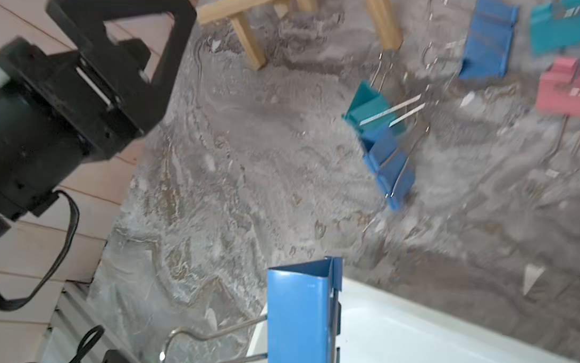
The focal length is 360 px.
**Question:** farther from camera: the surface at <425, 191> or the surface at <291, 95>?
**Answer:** The surface at <291, 95>.

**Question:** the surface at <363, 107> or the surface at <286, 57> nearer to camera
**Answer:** The surface at <363, 107>.

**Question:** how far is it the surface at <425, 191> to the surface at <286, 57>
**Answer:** 0.24 m.

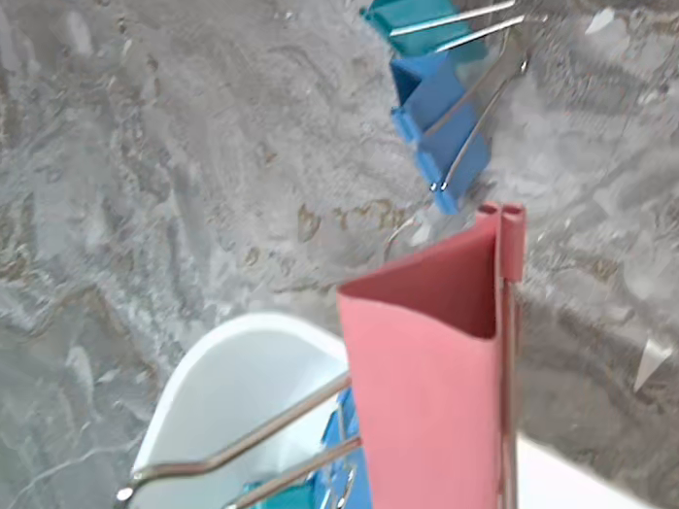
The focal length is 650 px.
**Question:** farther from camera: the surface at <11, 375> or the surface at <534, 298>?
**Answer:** The surface at <11, 375>.

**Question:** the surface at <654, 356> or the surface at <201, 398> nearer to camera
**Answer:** The surface at <654, 356>.

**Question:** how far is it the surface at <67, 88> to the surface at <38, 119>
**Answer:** 0.03 m.

